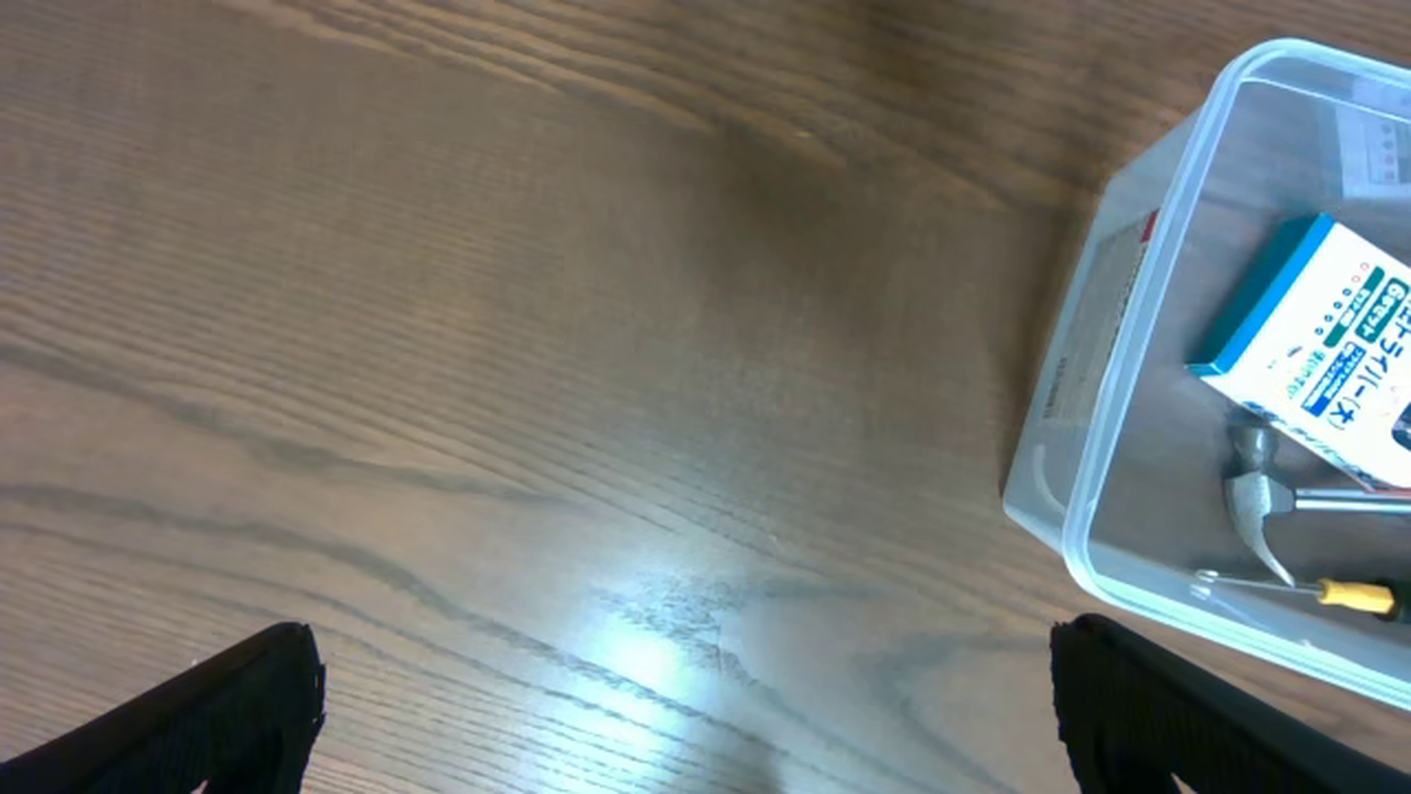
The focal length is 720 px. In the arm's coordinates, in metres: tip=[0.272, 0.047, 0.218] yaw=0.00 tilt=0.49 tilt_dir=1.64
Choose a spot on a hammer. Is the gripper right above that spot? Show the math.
Hammer: at (1262, 497)
Going straight down, the gripper lands at: (727, 490)
Gap right in the picture ≈ 0.234 m
Gap up in the picture ≈ 0.001 m
Picture right, in the arm's axes = (cos(yaw), sin(yaw)) = (cos(0.00), sin(0.00)) = (1.000, 0.000)
Picture up, in the arm's axes = (-sin(yaw), cos(yaw)) = (0.000, 1.000)
Move = gap right * picture right + gap up * picture up = 0.234 * (1.000, 0.000) + 0.001 * (0.000, 1.000) = (0.234, 0.001) m
Goal = tip + move = (0.272, 0.047) + (0.234, 0.001) = (0.506, 0.048) m
Distance to move = sqrt(0.234^2 + 0.001^2) = 0.234 m
Lined up (within 0.02 m)? 0.234 >= 0.02, so no
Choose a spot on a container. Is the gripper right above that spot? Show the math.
Container: at (1290, 146)
Going straight down, the gripper lands at: (727, 490)
Gap right in the picture ≈ 0.231 m
Gap up in the picture ≈ 0.147 m
Picture right, in the arm's axes = (cos(yaw), sin(yaw)) = (cos(0.00), sin(0.00)) = (1.000, 0.000)
Picture up, in the arm's axes = (-sin(yaw), cos(yaw)) = (0.000, 1.000)
Move = gap right * picture right + gap up * picture up = 0.231 * (1.000, 0.000) + 0.147 * (0.000, 1.000) = (0.231, 0.147) m
Goal = tip + move = (0.272, 0.047) + (0.231, 0.147) = (0.503, 0.194) m
Distance to move = sqrt(0.231^2 + 0.147^2) = 0.274 m
Lined up (within 0.02 m)? 0.274 >= 0.02, so no
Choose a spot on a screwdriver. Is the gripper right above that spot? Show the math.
Screwdriver: at (1350, 596)
Going straight down, the gripper lands at: (727, 490)
Gap right in the picture ≈ 0.266 m
Gap up in the picture ≈ -0.040 m
Picture right, in the arm's axes = (cos(yaw), sin(yaw)) = (cos(0.00), sin(0.00)) = (1.000, 0.000)
Picture up, in the arm's axes = (-sin(yaw), cos(yaw)) = (0.000, 1.000)
Move = gap right * picture right + gap up * picture up = 0.266 * (1.000, 0.000) + (-0.040) * (0.000, 1.000) = (0.266, -0.040) m
Goal = tip + move = (0.272, 0.047) + (0.266, -0.040) = (0.538, 0.007) m
Distance to move = sqrt(0.266^2 + (-0.040)^2) = 0.269 m
Lined up (within 0.02 m)? 0.269 >= 0.02, so no
